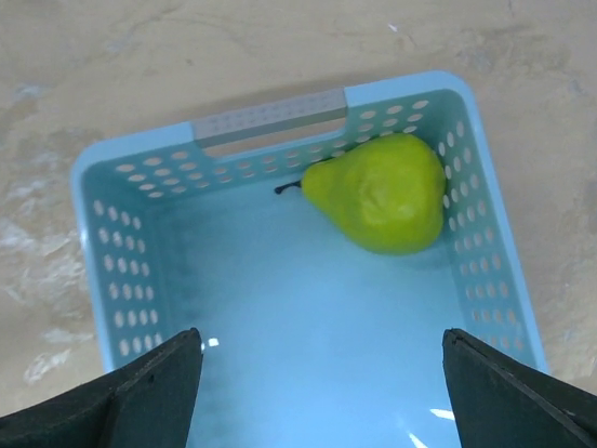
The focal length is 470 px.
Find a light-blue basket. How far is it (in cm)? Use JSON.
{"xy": [323, 438], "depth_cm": 30.5}
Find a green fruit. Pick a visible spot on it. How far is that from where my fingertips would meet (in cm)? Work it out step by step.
Where the fingertips would meet: at (321, 349), depth ≈ 14.8 cm
Green fruit: at (374, 188), depth ≈ 25.8 cm
Ahead = object depth - fingertip depth = 25.8 - 14.8 = 11.0 cm
Right of the fingertips ≈ 2.8 cm
Down from the fingertips ≈ -6.8 cm
Total distance = √(ahead² + right² + down²) = √(11.0² + 2.8² + (-6.8)²) = 13.2 cm
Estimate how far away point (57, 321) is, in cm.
30.7
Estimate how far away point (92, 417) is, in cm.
8.1
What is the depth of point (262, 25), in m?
0.333
